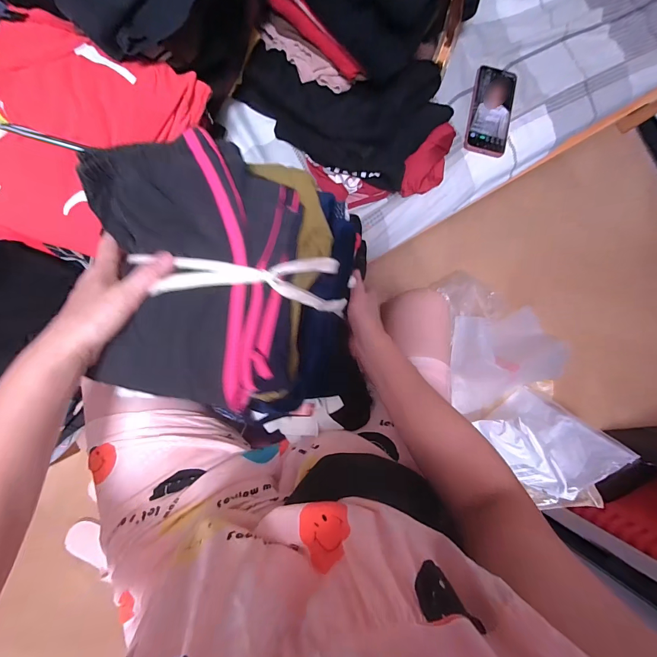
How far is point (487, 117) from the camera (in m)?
0.629
